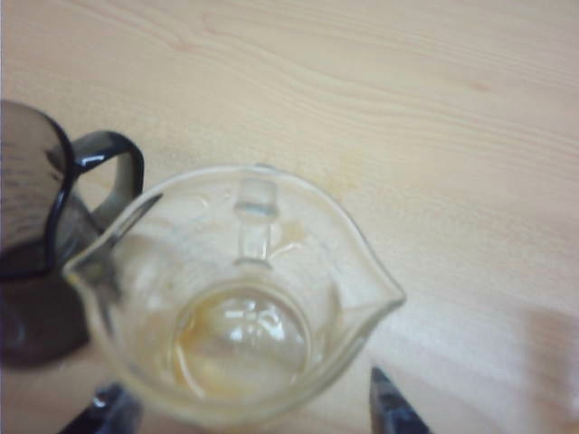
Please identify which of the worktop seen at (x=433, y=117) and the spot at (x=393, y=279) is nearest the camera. the spot at (x=393, y=279)
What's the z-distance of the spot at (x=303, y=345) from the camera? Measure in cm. around 14.2 centimeters
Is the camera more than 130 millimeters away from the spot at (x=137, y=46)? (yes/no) yes
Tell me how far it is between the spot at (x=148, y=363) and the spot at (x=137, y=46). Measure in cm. around 17.1 centimeters
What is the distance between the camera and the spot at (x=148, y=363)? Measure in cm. around 13.3 centimeters
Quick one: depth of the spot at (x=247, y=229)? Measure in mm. around 166 millimeters
